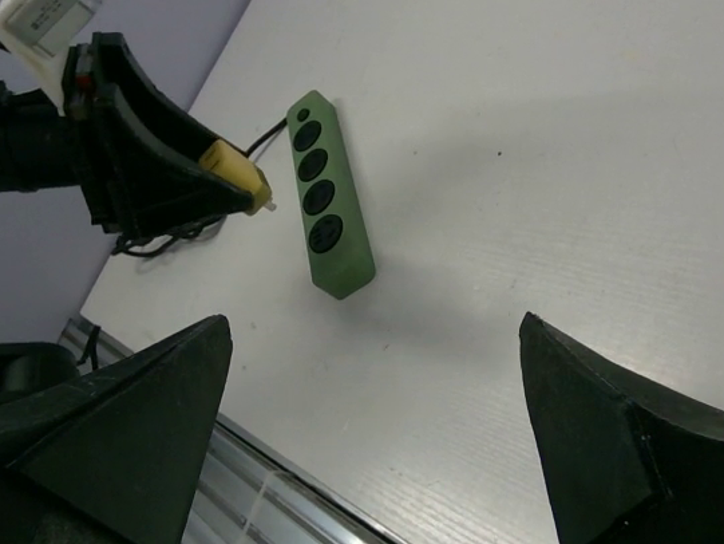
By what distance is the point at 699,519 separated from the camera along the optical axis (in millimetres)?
59

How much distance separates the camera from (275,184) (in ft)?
1.942

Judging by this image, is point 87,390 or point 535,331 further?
point 535,331

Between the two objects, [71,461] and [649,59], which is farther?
[649,59]

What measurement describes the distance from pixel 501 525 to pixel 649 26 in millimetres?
358

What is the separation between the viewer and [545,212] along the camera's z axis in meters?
0.362

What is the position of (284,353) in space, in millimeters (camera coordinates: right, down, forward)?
(-68, 71, 470)

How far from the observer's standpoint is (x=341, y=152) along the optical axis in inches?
20.47

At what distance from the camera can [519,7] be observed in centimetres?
46.1

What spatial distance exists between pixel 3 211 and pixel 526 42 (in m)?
0.670

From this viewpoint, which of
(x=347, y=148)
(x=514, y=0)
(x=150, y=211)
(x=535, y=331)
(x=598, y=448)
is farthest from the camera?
(x=347, y=148)

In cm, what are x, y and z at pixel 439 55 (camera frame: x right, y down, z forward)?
(7.5, -21.0, 50.3)

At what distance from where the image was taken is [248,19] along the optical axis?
2.758 feet

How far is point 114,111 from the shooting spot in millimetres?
289

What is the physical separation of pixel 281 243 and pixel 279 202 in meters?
0.056

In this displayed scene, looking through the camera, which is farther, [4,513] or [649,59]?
[649,59]

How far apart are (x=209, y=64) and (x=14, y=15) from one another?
647mm

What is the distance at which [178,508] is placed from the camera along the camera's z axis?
0.117 m

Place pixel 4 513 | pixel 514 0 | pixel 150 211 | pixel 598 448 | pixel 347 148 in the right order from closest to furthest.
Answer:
1. pixel 4 513
2. pixel 598 448
3. pixel 150 211
4. pixel 514 0
5. pixel 347 148

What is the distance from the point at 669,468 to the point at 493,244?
1.055ft

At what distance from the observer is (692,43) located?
1.122 ft

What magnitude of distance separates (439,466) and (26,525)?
295mm

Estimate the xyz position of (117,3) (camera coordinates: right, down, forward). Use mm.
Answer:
(-345, -378, 748)
